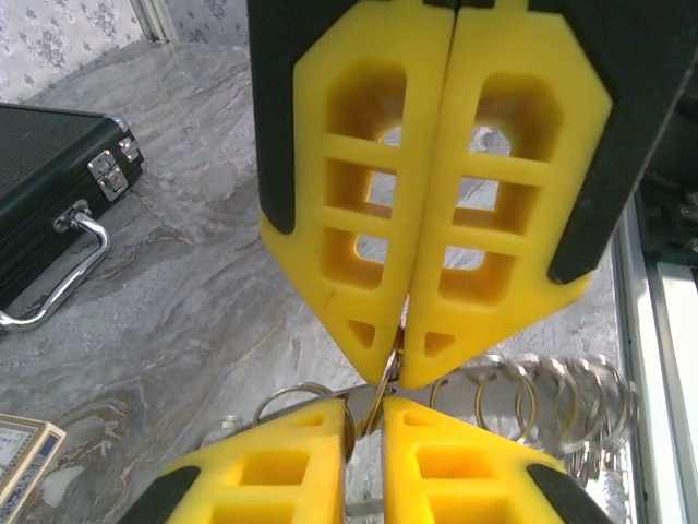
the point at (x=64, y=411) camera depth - 26.5 cm
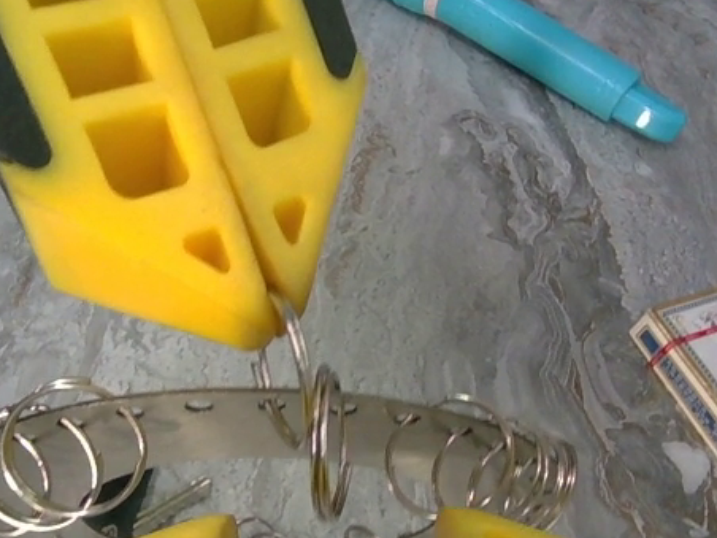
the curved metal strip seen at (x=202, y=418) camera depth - 9.8 cm
